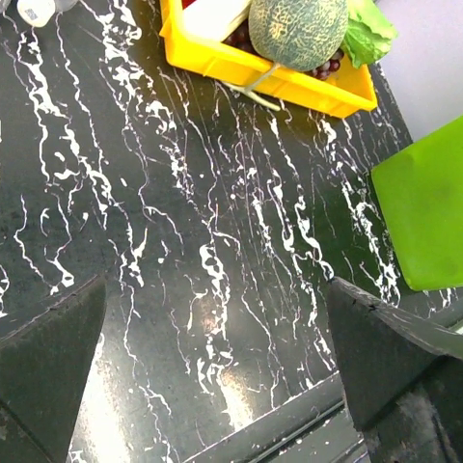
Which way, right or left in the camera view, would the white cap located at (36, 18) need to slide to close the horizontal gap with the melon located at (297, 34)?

Right.

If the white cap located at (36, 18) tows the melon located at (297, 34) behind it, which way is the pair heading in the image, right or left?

Left.

